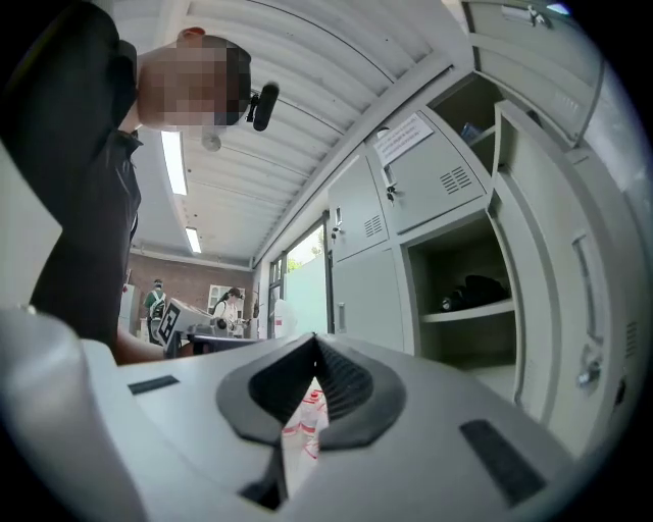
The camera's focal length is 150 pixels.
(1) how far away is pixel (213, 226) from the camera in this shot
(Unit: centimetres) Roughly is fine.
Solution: Roughly 293 cm from the viewpoint.
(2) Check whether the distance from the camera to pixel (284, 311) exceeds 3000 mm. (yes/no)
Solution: no
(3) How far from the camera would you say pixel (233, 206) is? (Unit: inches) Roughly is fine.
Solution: About 96 in from the camera.
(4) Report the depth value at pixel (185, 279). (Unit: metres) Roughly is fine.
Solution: The camera is 3.68 m from pixel (185, 279).
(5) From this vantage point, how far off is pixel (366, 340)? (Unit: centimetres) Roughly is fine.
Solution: 46 cm, roughly.
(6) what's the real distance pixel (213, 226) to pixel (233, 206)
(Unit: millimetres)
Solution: About 973 mm.
